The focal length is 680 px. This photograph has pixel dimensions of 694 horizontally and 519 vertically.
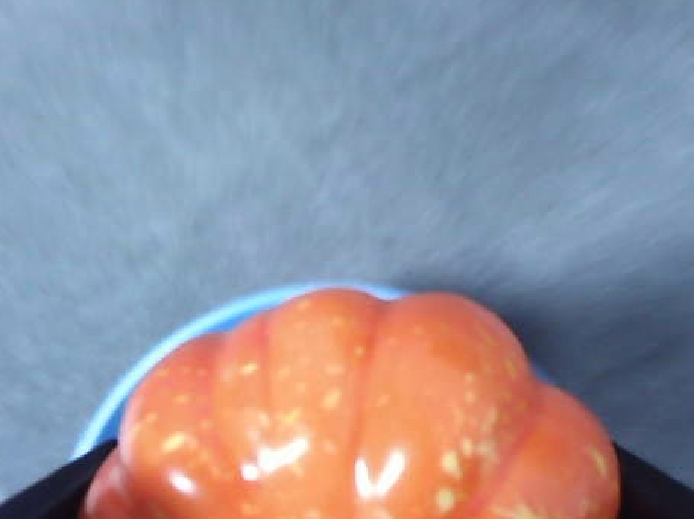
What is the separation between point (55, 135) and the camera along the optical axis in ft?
0.80

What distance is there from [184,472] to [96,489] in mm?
20

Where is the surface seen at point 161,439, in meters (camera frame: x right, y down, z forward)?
(-0.024, 0.023, 0.087)

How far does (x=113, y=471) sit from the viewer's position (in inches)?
3.78

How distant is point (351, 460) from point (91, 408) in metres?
0.17

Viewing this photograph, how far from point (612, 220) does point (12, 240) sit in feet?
0.67

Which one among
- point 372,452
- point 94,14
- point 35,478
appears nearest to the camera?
point 372,452

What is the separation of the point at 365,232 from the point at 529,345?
6.5cm

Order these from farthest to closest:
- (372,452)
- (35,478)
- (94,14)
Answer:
(94,14) → (35,478) → (372,452)

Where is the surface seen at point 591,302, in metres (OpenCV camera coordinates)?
(0.079, 0.014, 0.220)

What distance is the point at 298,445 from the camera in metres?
0.08

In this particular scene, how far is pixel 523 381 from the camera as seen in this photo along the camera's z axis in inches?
3.64

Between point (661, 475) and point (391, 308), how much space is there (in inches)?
1.95

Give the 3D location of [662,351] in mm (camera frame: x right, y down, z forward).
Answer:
(100, 29, 216)

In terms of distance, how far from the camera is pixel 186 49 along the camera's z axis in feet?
0.81

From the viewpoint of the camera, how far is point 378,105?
23.6cm

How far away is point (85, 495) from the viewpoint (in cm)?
10.0

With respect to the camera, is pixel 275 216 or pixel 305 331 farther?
pixel 275 216

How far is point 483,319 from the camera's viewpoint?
0.10m

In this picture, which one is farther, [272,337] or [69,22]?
[69,22]

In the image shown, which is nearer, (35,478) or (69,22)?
(35,478)

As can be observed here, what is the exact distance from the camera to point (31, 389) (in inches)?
9.11

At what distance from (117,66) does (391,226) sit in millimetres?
113
